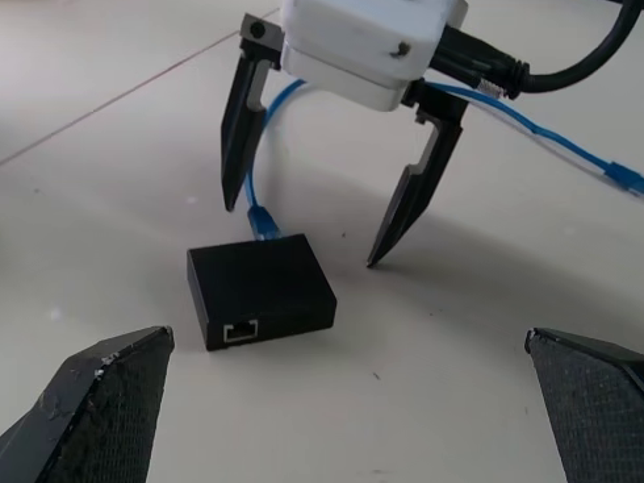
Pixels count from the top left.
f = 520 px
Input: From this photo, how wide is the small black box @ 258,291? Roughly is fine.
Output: 5 centimeters or so.
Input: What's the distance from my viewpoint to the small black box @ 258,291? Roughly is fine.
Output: Approximately 21 centimeters.
